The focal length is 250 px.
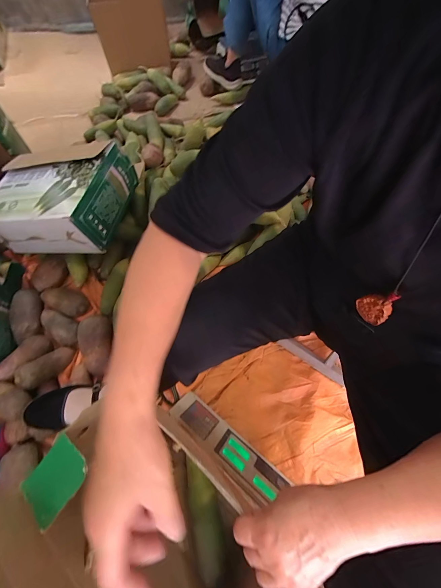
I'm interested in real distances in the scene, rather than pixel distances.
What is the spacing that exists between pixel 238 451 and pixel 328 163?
608 mm

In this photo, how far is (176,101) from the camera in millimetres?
1276

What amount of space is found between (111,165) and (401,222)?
690mm

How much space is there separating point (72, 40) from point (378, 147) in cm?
234.4

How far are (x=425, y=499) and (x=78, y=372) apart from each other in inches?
28.35

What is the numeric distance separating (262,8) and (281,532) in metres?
1.41

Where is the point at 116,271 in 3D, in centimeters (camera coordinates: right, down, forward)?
(-32.0, -7.0, 76.7)

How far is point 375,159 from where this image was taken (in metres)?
0.18

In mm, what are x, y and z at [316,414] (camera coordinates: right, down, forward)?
(240, 300, 622)

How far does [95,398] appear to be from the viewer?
561mm

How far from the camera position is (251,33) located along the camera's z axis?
1.16m

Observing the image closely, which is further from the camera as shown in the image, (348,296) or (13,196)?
(13,196)

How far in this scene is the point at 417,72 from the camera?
14.4 centimetres

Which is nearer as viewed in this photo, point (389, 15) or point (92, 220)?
point (389, 15)

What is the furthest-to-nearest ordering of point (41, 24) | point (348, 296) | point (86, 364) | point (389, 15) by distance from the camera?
point (41, 24) → point (86, 364) → point (348, 296) → point (389, 15)

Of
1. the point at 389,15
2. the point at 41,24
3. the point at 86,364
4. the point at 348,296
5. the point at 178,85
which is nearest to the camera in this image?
the point at 389,15

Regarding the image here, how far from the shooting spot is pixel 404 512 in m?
0.22

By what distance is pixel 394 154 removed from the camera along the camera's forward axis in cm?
17.2

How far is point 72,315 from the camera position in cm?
73.7

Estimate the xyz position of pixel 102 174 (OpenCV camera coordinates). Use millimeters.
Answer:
(-298, -300, 629)

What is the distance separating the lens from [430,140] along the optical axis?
0.15m

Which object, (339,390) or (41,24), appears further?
(41,24)

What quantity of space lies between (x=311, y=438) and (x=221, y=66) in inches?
63.63
